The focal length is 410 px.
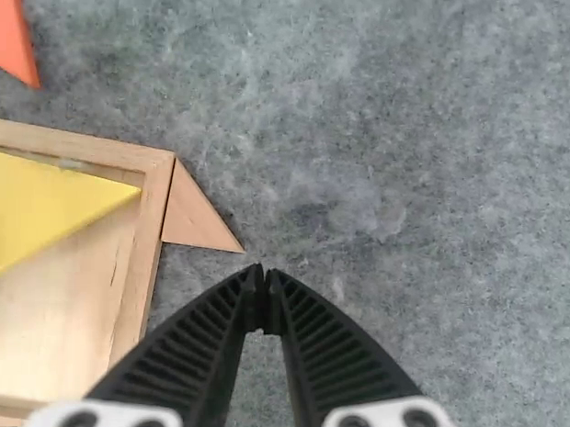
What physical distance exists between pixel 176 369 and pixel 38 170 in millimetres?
117

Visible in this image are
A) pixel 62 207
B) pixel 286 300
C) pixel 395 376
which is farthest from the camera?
pixel 62 207

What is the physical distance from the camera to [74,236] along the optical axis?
17.4cm

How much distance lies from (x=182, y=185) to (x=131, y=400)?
0.367 ft

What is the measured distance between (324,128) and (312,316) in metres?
0.099

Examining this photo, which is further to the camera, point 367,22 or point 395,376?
point 367,22

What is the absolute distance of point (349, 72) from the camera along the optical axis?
0.185 meters

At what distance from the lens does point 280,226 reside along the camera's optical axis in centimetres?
18.0

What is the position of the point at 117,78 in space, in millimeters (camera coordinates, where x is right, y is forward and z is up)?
(-71, 178, 57)

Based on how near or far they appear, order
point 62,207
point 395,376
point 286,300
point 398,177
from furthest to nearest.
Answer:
point 398,177, point 62,207, point 286,300, point 395,376

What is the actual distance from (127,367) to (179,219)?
0.315 feet

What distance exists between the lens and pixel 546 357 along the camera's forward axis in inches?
7.38

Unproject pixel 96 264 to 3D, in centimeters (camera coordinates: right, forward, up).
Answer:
(-7.8, 17.4, -2.1)

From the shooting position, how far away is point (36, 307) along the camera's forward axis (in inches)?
6.77

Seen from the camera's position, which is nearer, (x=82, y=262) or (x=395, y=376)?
(x=395, y=376)

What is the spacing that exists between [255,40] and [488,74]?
108mm

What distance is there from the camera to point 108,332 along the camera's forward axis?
173 millimetres

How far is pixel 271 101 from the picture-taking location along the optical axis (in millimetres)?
181

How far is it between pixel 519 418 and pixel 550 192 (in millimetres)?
104

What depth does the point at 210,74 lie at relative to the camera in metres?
0.180

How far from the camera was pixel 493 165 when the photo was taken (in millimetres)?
188

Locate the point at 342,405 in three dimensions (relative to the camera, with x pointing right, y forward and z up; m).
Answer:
(0.011, 0.078, -0.036)

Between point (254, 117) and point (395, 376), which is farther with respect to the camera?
point (254, 117)
